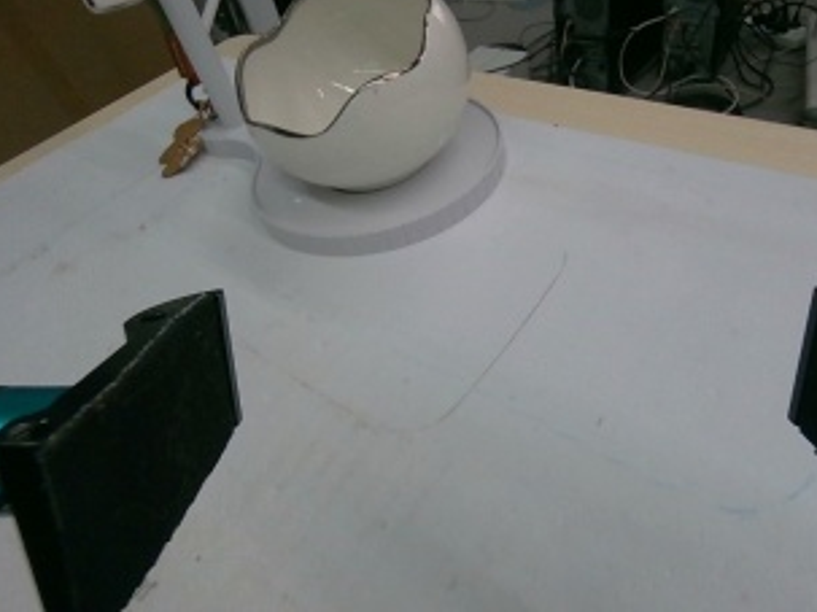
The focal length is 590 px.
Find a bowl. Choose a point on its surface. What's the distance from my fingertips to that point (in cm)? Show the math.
Where the fingertips would meet: at (496, 321), depth ~ 11.2 cm
Bowl: at (381, 114), depth ~ 29.3 cm
Ahead = object depth - fingertip depth = 29.3 - 11.2 = 18.1 cm
Right of the fingertips ~ -4.3 cm
Down from the fingertips ~ -9.3 cm
Distance = sqrt(ahead**2 + right**2 + down**2) = sqrt(18.1**2 + (-4.3)**2 + (-9.3)**2) = 20.8 cm
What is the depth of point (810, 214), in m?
0.295
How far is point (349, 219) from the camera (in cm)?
33.9
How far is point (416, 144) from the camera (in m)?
0.315
